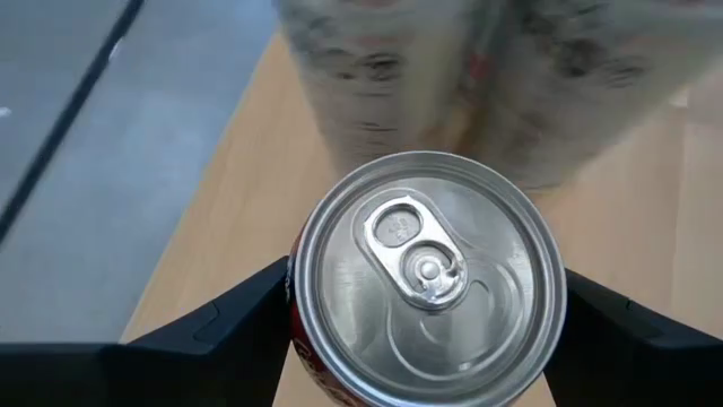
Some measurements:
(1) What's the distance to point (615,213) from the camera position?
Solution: 36.0 cm
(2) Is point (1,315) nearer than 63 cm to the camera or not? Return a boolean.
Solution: false
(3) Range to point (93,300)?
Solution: 111.9 cm
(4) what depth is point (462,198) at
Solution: 8.4 cm
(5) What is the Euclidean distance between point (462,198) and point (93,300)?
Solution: 137.8 cm
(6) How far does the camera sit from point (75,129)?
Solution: 132.5 cm
